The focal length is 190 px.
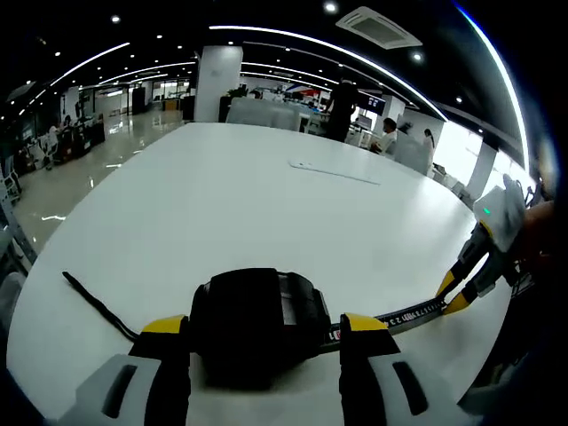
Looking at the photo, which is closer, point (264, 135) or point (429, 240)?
point (429, 240)

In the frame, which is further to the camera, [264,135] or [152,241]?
[264,135]

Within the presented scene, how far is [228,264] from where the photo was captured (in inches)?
8.07

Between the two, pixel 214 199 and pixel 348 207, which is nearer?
pixel 214 199

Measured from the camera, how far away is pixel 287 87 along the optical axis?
205.20 inches

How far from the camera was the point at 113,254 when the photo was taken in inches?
6.80

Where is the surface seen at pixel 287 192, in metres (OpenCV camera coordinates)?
(0.027, -0.066, 0.368)

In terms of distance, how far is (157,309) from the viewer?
0.142 meters

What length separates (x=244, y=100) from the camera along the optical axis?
106.3cm

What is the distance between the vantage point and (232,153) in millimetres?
519

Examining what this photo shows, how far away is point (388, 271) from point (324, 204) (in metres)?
0.177

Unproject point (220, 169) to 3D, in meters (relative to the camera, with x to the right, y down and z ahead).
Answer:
(-0.123, -0.132, 0.412)

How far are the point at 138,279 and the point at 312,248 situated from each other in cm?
22.0

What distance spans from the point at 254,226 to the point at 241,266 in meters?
0.075

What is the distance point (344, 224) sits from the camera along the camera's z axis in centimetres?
31.3

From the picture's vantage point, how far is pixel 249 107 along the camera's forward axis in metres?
1.077

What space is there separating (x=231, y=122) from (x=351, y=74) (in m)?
6.084
